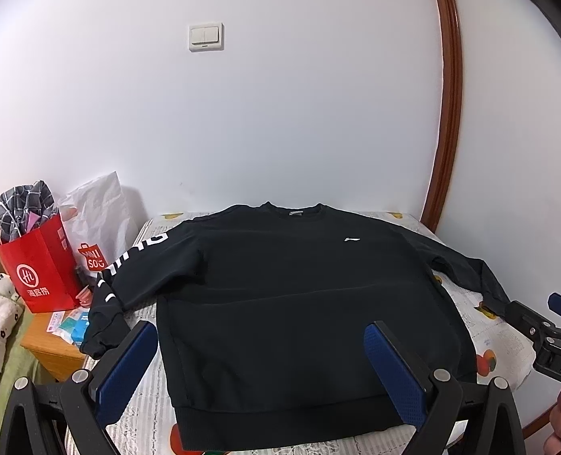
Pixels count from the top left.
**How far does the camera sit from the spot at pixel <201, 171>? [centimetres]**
65.5 centimetres.

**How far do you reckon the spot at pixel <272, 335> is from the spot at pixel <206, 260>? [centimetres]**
22.6 centimetres.

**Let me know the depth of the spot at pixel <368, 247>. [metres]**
0.575 metres.

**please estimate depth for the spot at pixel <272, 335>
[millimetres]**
318 millimetres.

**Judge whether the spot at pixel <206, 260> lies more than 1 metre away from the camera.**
No.

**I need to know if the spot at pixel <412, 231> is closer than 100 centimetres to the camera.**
Yes.

